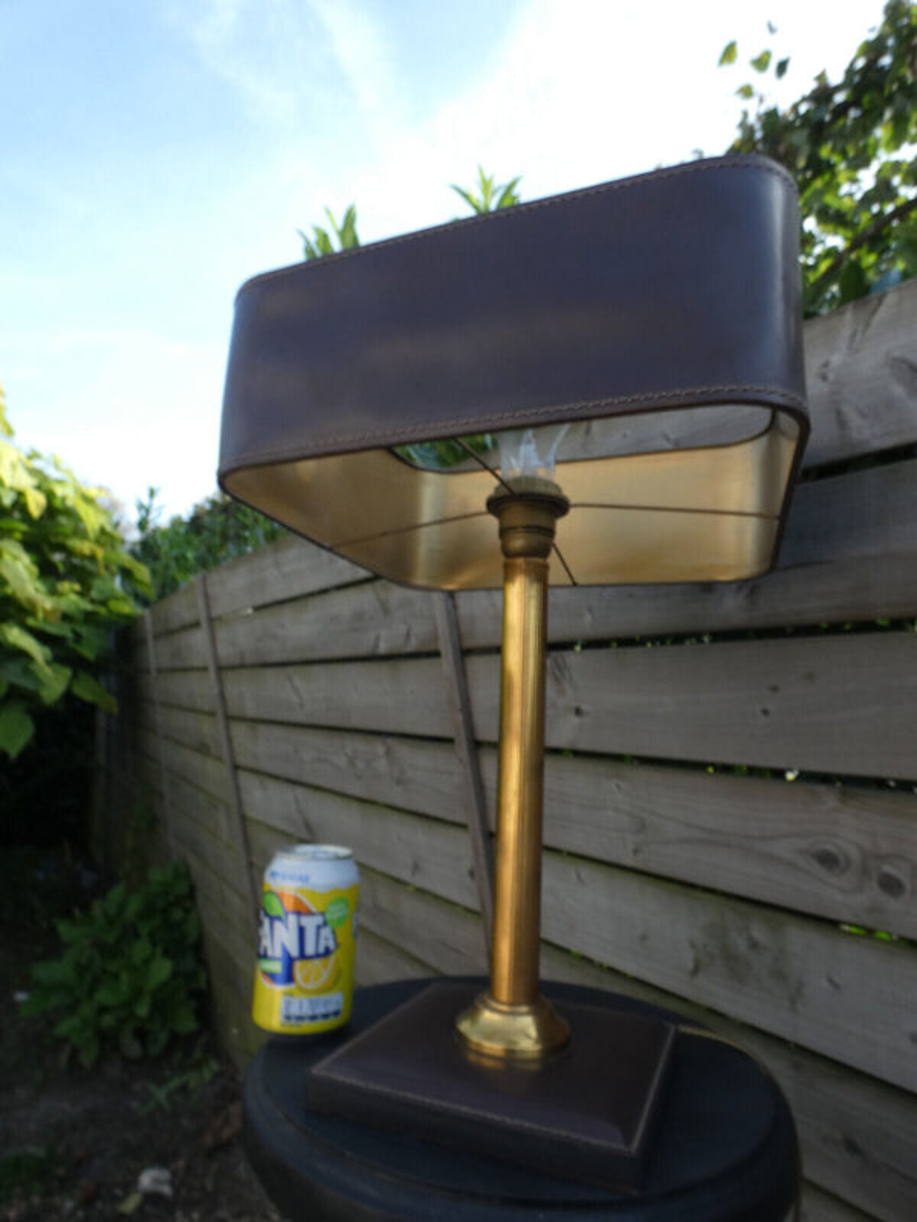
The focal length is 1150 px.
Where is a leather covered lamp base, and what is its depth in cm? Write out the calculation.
Location: (508, 1097)
Opposite edges: (312, 1070), (657, 1103)
Apparent size = √((657 - 312)² + (1103 - 1070)²) = 347 px
Actual size ≈ 17.7 cm
Distance from the camera = focal length · actual size / apparent size = 1150 · 17.7 / 347 = 58.7 cm
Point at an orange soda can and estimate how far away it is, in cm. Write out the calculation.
Location: (306, 940)
Opposite edges: (297, 1034), (317, 845)
Apparent size = √((317 - 297)² + (1034 - 845)²) = 190 px
Actual size ≈ 11.6 cm
Distance from the camera = focal length · actual size / apparent size = 1150 · 11.6 / 190 = 70.2 cm
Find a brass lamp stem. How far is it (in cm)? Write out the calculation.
Location: (521, 785)
Opposite edges: (512, 1056), (526, 478)
Apparent size = √((526 - 512)² + (1056 - 478)²) = 578 px
Actual size ≈ 32.4 cm
Distance from the camera = focal length · actual size / apparent size = 1150 · 32.4 / 578 = 64.5 cm
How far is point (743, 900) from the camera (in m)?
0.756
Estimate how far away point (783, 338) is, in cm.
49.7
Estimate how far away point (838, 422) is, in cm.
69.5
